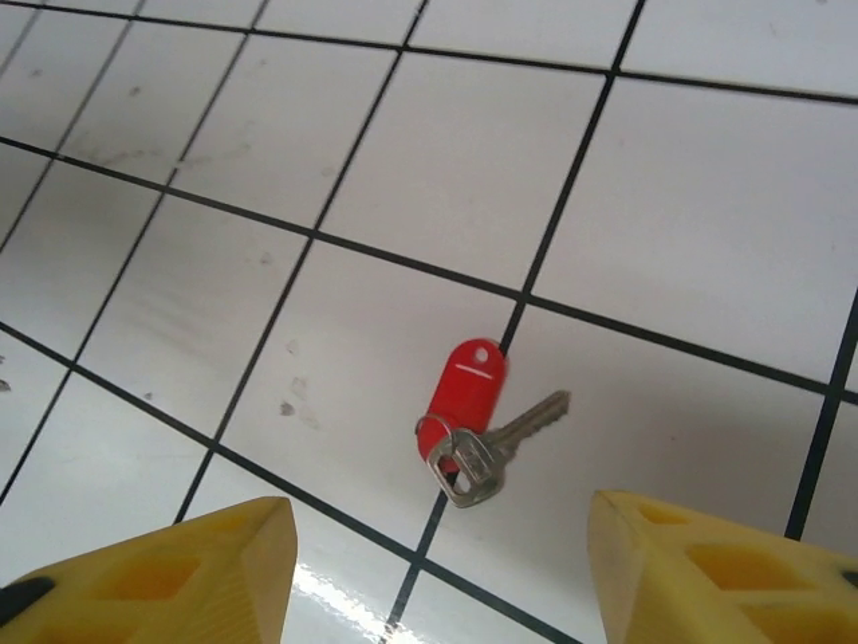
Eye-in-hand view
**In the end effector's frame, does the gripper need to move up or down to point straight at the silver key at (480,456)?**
In the tool frame, pointing straight at the silver key at (480,456) requires the gripper to move down.

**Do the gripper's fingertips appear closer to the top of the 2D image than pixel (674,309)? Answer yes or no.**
No.

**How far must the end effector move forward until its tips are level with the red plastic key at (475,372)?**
Estimated 96 mm.

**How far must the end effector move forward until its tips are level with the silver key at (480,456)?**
Estimated 76 mm.

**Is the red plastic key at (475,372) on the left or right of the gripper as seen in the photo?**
Right, that's it.

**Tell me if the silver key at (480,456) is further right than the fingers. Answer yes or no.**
yes

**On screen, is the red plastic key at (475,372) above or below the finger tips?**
The red plastic key at (475,372) appears above the finger tips in the photo.

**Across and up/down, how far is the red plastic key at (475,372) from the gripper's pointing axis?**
Move 14 mm to the right and 27 mm down.

